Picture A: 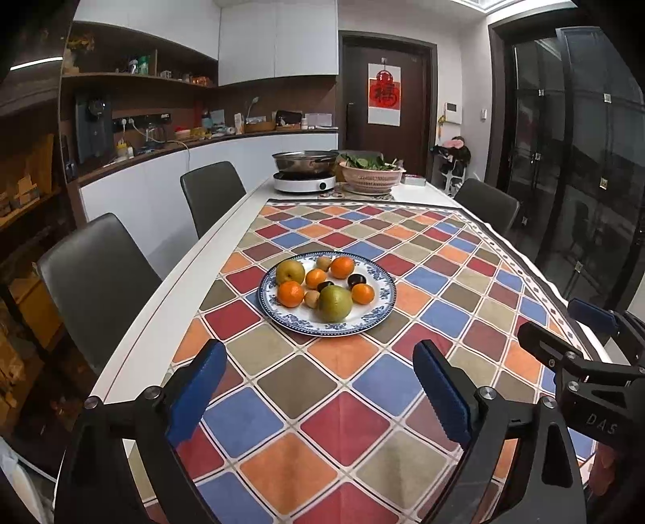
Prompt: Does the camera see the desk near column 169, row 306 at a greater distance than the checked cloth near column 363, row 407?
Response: yes

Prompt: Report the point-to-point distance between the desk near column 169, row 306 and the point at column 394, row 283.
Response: 15.5 inches

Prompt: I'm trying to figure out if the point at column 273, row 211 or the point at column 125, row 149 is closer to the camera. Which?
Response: the point at column 273, row 211

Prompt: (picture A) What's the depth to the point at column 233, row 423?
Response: 8.5 inches

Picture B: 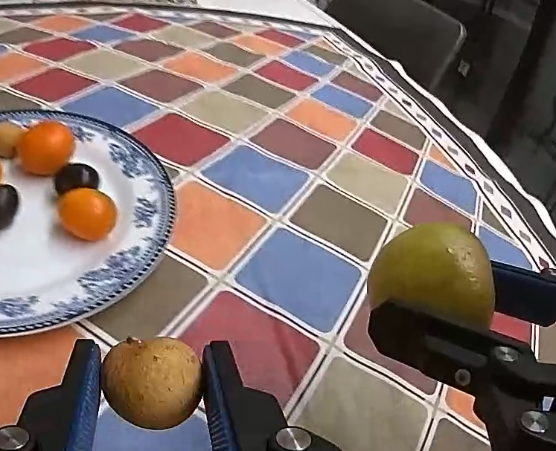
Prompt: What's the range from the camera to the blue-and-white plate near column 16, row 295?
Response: 8.1 inches

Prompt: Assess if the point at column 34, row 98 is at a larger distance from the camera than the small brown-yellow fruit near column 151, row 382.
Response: yes

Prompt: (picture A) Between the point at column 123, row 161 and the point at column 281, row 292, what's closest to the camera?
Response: the point at column 281, row 292

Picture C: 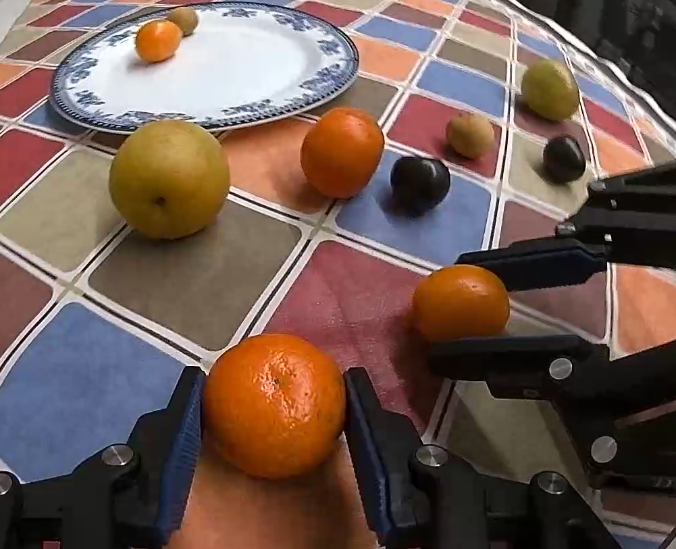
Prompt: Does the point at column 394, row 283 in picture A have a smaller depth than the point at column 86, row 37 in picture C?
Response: no

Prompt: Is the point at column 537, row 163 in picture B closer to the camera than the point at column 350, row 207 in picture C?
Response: no

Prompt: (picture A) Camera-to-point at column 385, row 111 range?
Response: 79.7 inches

